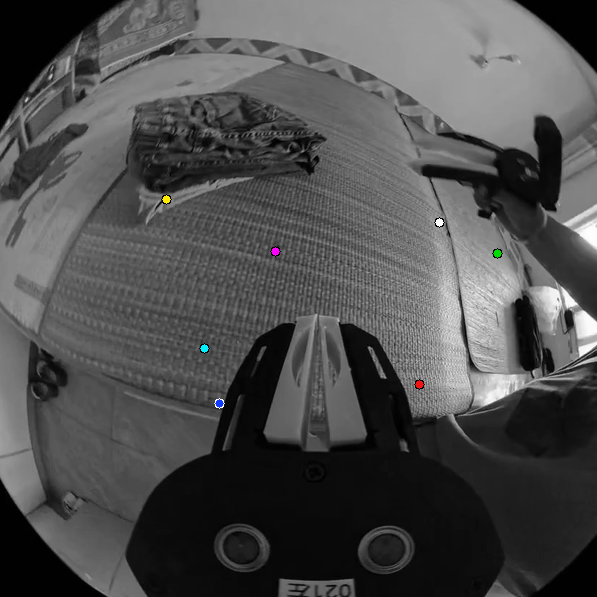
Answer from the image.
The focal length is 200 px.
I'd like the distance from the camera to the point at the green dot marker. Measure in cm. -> 108.0 cm
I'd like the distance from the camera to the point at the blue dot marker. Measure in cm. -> 31.3 cm
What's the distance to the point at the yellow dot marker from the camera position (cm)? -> 40.7 cm
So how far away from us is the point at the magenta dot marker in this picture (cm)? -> 46.8 cm
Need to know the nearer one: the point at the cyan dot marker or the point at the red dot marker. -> The point at the cyan dot marker
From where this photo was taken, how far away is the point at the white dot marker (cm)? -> 76.4 cm
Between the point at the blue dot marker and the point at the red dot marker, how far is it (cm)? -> 48.2 cm
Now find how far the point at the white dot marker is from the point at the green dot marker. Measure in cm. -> 94.2 cm
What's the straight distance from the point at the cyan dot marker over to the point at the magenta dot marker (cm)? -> 26.0 cm
